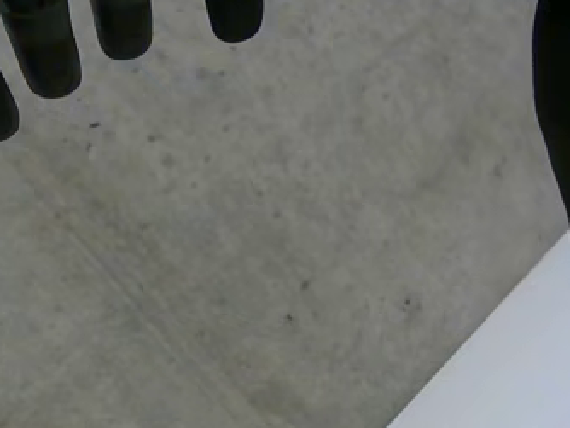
Question: What depth would a depth sensor at the camera report for the point at (296, 171)? (in inches)
Answer: Looking through the camera, the point at (296, 171) is about 28.6 inches away.

Question: Which is more close to camera, the point at (9, 306) or the point at (468, 111)?
Answer: Checking the point at (9, 306) against the point at (468, 111), the one with less depth is the point at (9, 306).

Question: Could you work out the distance between the point at (355, 86) and the point at (9, 306)? (in inches)
Answer: Measured point to point, the point at (355, 86) and the point at (9, 306) are 17.3 inches apart.

Question: The point at (296, 171) and the point at (91, 43): distance? (in inches)
Answer: The distance of the point at (296, 171) from the point at (91, 43) is about 9.7 inches.

